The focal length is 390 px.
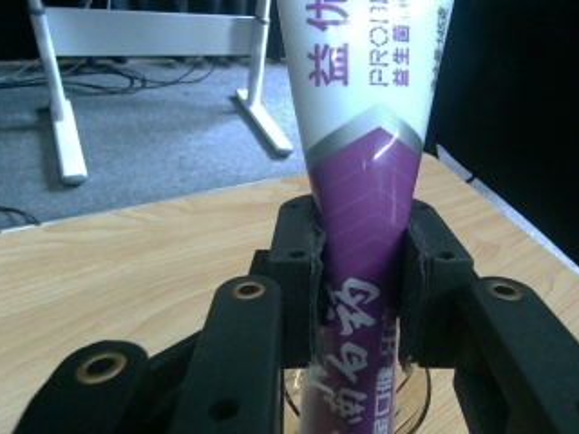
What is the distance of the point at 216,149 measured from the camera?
5.061ft

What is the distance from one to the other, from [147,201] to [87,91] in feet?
2.482

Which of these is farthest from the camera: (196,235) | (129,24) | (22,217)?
(129,24)

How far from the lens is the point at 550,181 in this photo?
3.264 feet

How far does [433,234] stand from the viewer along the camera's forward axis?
0.084 meters

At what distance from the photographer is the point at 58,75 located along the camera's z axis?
4.554 feet

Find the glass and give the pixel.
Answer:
[418,398]

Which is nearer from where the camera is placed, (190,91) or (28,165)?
(28,165)

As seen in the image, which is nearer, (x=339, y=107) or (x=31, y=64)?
(x=339, y=107)

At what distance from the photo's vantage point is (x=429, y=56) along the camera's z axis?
0.262 feet

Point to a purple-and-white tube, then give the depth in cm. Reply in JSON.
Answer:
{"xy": [359, 170], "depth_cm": 8.3}

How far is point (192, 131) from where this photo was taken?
1.607 meters

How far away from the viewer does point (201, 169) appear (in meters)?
1.441

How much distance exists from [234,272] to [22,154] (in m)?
1.326

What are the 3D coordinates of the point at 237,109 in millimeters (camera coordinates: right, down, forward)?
(-230, -487, 1798)

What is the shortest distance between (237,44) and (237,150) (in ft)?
1.505

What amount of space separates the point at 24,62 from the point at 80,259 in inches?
73.40

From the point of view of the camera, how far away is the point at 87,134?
1.483 meters

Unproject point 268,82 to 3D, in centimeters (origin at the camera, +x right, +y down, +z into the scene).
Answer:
(-10.4, -69.6, 203.9)
